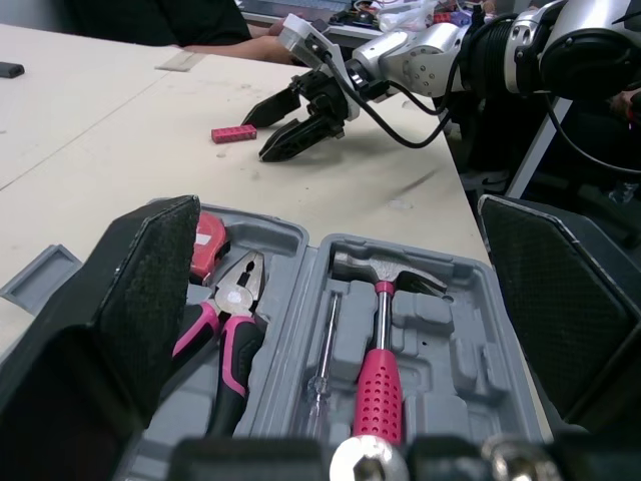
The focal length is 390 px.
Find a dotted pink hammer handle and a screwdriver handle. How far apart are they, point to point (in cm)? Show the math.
Dotted pink hammer handle: pixel (379, 395), depth ≈ 18.5 cm
Screwdriver handle: pixel (241, 338), depth ≈ 19.9 cm
Offset in the image plane ≈ 7.2 cm
Depth offset = 19.9 - 18.5 = 1.4 cm
Distance = sqrt(offset in the image plane^2 + depth offset^2) = sqrt(7.2^2 + 1.4^2) = 7.3 cm
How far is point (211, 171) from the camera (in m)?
0.375
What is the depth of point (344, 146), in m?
0.444
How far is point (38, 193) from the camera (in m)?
0.324
